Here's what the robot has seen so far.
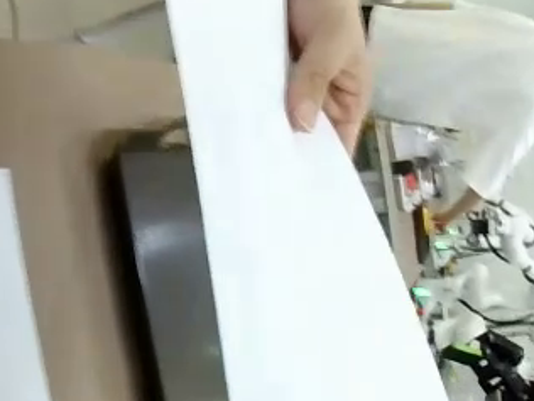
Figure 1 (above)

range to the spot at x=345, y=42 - 0.314 m
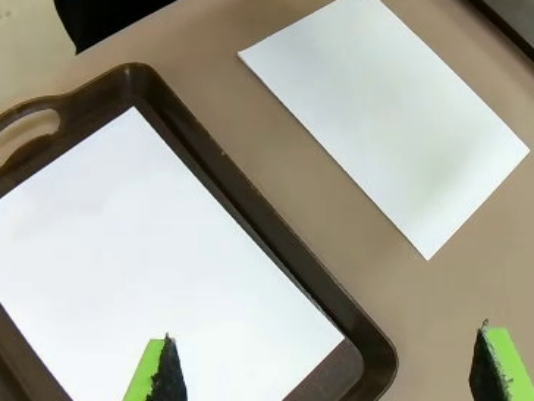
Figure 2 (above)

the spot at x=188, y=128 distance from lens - 0.496 m
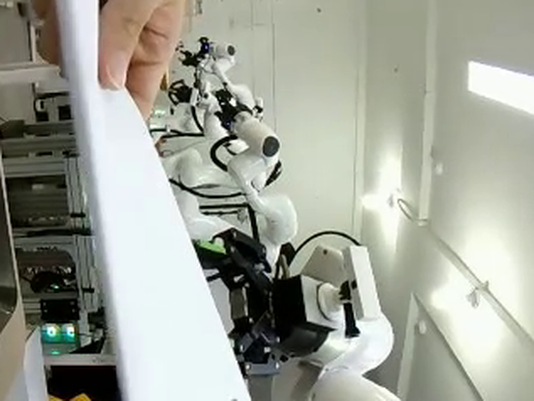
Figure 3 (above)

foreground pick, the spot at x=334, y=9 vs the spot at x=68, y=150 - the spot at x=68, y=150
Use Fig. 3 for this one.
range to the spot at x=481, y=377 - 3.451 m
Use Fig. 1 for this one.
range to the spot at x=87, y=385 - 0.480 m
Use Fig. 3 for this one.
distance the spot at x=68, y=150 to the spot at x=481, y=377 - 2.726 m
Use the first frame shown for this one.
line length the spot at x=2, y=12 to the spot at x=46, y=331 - 1.441 m
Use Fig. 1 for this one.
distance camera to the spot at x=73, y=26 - 1.897 m
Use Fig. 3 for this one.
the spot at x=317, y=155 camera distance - 5.404 m
